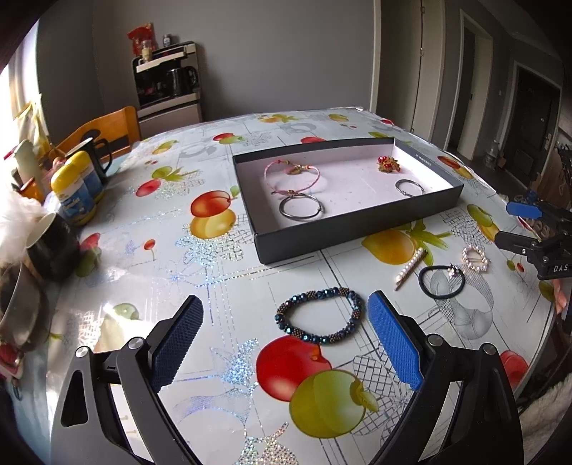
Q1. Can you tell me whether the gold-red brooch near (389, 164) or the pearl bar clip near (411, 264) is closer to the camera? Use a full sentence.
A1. Of the pearl bar clip near (411, 264) and the gold-red brooch near (389, 164), the one nearer the lens is the pearl bar clip.

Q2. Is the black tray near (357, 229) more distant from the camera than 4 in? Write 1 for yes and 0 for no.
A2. 1

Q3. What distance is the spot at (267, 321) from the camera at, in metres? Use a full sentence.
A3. The estimated depth of the spot at (267, 321) from the camera is 0.166 m.

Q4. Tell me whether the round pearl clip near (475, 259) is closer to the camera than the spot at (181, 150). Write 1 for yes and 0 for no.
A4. 1

